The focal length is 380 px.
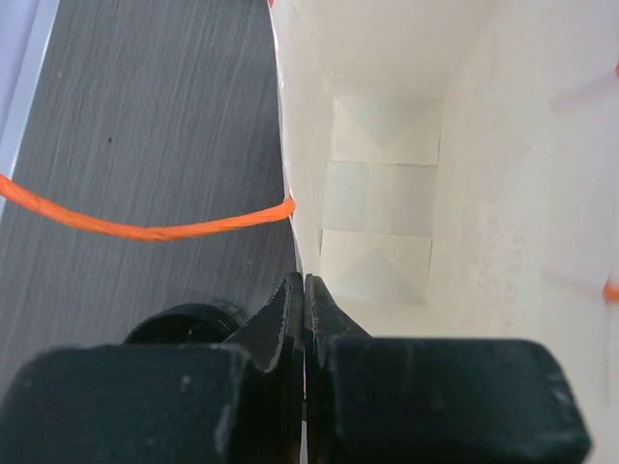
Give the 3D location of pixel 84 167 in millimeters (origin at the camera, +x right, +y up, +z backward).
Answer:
(-236, 69, -393)

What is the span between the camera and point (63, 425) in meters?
0.03

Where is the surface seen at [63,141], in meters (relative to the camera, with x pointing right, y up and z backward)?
(-0.259, 0.097, -0.394)

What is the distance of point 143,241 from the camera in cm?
38.6

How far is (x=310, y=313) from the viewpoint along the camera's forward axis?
9.9 cm

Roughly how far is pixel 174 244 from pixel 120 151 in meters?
0.11

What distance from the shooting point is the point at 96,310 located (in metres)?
0.39

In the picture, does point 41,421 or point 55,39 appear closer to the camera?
point 41,421

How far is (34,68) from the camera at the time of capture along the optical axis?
39.7 cm

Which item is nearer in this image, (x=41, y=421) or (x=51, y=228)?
(x=41, y=421)

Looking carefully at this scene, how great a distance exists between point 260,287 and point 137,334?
0.470 ft

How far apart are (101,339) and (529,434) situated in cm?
43.9

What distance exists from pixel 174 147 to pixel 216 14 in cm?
14.6

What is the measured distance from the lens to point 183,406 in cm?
3.1

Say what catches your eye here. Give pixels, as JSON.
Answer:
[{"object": "bag wall", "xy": [302, 232]}]

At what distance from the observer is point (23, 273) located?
392 millimetres

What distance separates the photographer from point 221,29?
394mm
